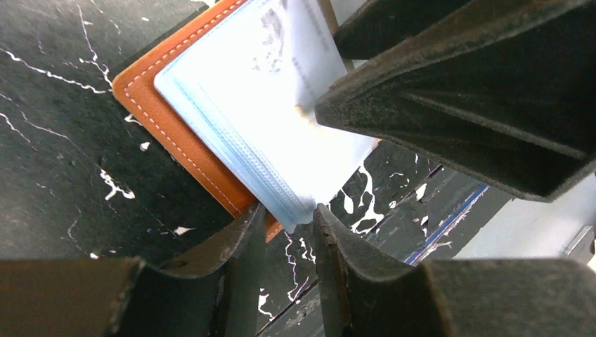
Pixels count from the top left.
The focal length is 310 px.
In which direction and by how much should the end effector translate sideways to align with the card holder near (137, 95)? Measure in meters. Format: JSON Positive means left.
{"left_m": 0.051}
